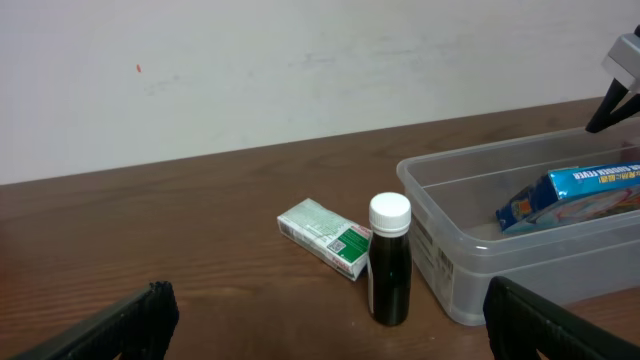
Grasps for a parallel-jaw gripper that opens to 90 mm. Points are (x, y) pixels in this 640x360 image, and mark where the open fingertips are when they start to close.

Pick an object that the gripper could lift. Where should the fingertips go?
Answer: [[356, 237], [425, 239]]

